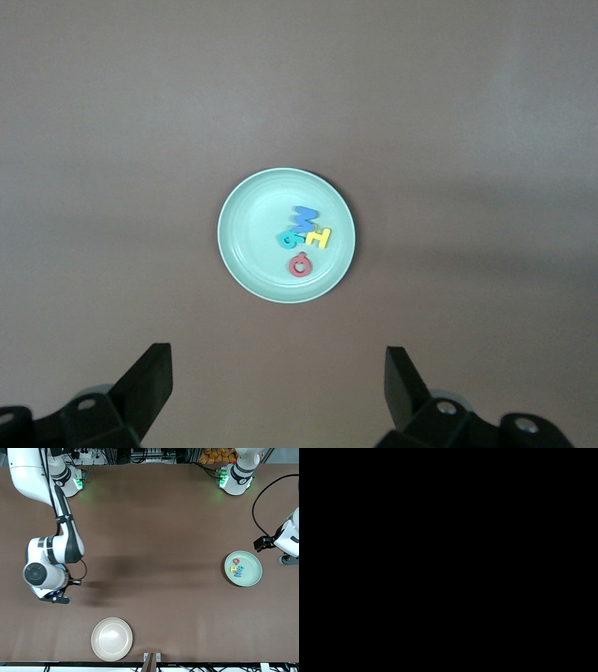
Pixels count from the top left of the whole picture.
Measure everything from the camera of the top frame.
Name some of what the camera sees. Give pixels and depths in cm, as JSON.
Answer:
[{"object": "mint plate", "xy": [248, 254], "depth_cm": 55.1}]

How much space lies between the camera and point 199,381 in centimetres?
61.4

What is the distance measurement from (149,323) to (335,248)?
339 millimetres

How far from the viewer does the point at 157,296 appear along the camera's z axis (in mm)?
591

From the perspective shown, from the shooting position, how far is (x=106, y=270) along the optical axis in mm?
592

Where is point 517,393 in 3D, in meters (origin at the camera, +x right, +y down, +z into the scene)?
(0.331, 0.255, 0.552)

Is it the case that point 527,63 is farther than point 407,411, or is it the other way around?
point 527,63

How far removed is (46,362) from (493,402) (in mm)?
763

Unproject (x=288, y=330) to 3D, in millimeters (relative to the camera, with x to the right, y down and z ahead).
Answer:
(-22, 164, 576)

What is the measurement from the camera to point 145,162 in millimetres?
546

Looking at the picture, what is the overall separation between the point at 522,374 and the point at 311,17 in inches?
23.68

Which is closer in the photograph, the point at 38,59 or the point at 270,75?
the point at 270,75

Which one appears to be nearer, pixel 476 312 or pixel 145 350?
pixel 476 312

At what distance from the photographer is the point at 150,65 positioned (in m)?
0.52

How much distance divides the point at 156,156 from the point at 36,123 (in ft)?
0.65

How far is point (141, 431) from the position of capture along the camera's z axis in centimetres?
12.0

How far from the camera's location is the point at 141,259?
22.87 inches

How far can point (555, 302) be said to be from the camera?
1.698 ft
